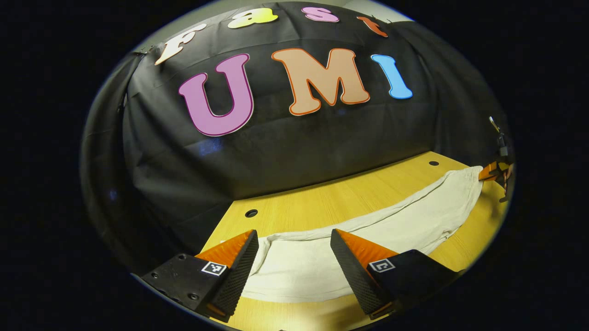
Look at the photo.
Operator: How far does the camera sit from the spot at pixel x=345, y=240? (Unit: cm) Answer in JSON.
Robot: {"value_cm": 11.0}
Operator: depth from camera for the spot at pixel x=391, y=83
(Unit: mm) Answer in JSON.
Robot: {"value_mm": 429}
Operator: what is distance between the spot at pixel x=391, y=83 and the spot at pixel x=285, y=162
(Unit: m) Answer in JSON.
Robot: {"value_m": 0.610}
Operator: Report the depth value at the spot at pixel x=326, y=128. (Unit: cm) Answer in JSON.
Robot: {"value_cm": 50.0}
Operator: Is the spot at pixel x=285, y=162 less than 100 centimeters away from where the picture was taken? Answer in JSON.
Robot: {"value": true}
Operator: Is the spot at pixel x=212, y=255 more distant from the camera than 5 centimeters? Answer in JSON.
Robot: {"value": true}
